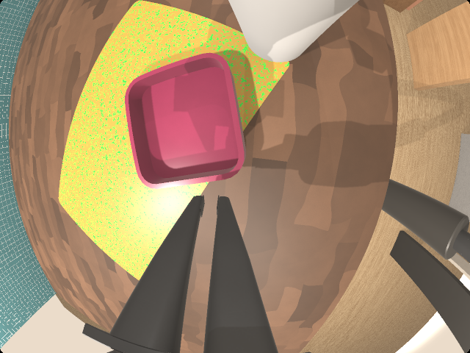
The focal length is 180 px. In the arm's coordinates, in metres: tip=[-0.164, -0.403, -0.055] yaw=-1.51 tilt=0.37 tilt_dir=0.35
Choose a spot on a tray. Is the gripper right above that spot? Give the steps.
Tray: at (185, 123)
Going straight down, the gripper lands at: (222, 183)
Error right in the image: about -0.035 m
Error up in the image: about 0.055 m
Image right, in the arm's axes = (cos(yaw), sin(yaw)) = (cos(-1.51), sin(-1.51)) = (0.061, -0.998)
Image up, in the arm's axes = (-sin(yaw), cos(yaw)) = (0.998, 0.061)
Move = error right * image right + error up * image up = -0.035 * (0.061, -0.998) + 0.055 * (0.998, 0.061) = (0.053, 0.038) m
New position = tip + move = (-0.164, -0.403) + (0.053, 0.038) = (-0.111, -0.365) m
Length of the move = sqrt(0.053^2 + 0.038^2) = 0.065 m
Lined up (within 0.02 m)? 0.065 >= 0.02, so no
